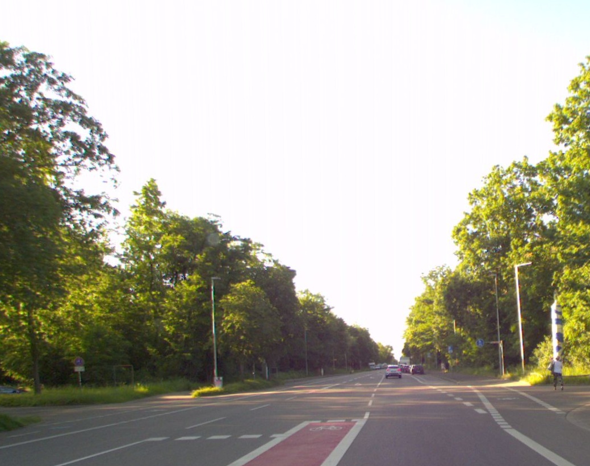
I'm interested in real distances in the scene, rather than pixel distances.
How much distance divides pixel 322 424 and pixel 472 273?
3782 cm

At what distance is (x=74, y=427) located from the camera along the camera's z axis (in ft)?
58.6

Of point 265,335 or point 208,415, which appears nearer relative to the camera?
point 208,415

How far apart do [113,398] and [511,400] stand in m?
28.4

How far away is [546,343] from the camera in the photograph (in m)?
36.8

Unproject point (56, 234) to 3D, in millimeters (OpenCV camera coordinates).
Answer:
(-6236, 224, 16778)

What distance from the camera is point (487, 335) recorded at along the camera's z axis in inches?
1850

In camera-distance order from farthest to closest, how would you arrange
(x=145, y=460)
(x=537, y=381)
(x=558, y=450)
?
(x=537, y=381) → (x=145, y=460) → (x=558, y=450)

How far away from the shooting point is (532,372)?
108ft

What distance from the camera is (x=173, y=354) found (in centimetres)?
5748

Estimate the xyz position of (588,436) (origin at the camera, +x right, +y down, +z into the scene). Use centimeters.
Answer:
(567, 377, 936)

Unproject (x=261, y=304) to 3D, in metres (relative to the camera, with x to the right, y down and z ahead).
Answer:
(-2.53, 5.87, 46.61)

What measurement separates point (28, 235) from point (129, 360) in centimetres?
4927

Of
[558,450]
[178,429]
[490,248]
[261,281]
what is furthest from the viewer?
[261,281]

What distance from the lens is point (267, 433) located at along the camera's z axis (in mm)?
12170

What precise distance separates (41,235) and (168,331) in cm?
4567

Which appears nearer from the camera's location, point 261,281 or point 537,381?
point 537,381

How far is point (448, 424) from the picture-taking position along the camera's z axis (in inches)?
471

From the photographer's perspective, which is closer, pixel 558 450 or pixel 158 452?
pixel 558 450

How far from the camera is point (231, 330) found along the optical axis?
4515 cm

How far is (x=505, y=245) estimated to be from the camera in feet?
158

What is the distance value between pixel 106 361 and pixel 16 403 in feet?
45.6

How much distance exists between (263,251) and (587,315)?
5630 centimetres
